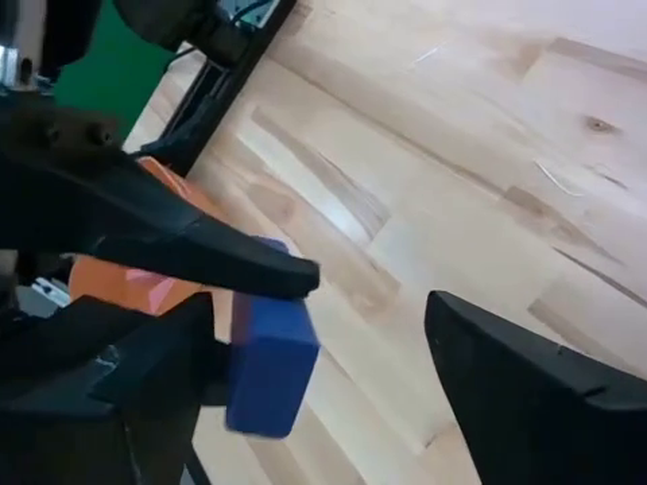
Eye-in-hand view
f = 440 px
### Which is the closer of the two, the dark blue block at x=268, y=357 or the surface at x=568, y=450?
surface at x=568, y=450

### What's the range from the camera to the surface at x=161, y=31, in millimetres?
437

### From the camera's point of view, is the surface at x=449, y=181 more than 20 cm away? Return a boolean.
True

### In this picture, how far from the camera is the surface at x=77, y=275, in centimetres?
52

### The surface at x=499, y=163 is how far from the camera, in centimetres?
34

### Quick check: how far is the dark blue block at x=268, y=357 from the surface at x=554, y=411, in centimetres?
5

